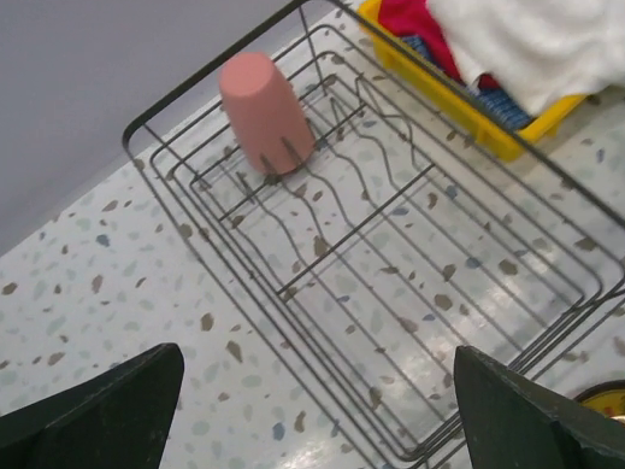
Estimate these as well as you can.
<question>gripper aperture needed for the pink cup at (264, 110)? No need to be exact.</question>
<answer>7 cm</answer>
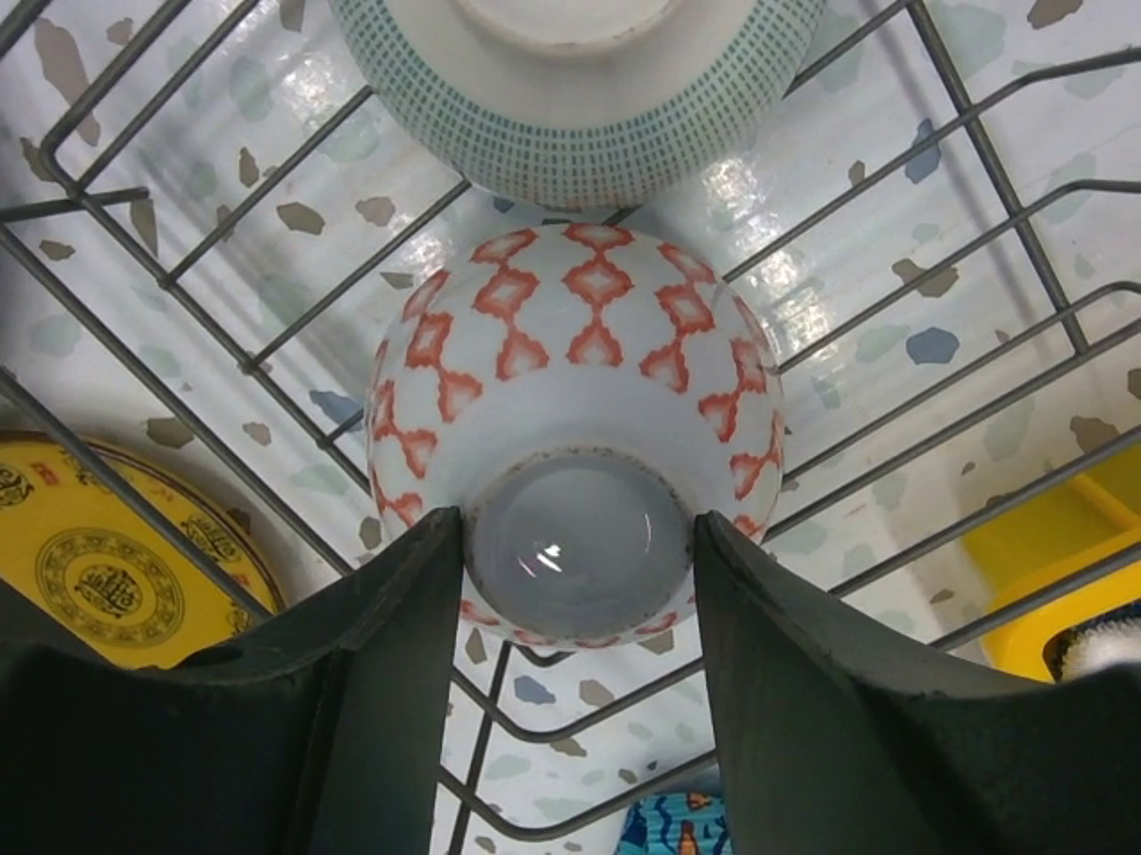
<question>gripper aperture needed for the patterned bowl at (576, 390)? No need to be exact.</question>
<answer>10 cm</answer>
